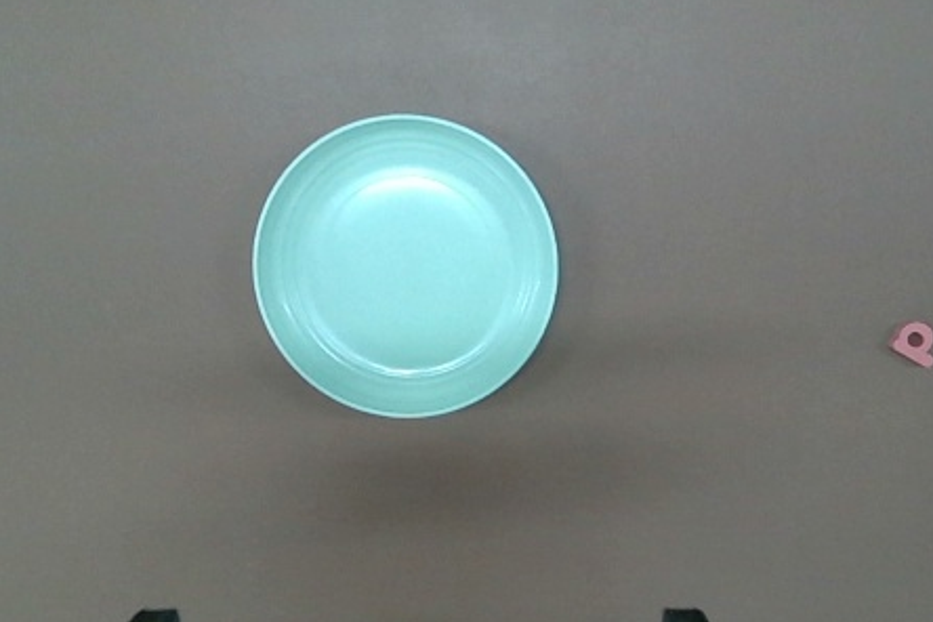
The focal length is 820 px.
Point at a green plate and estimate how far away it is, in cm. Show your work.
Location: (406, 246)
Edges: (406, 116), (406, 417)
Size in the image = 417 - 116 = 301 px
Physical size: about 19.5 cm
Distance from the camera = focal length * physical size / size in the image = 820 * 19.5 / 301 = 53.1 cm
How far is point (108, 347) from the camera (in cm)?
56.0
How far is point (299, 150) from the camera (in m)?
0.538
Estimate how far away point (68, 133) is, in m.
0.536
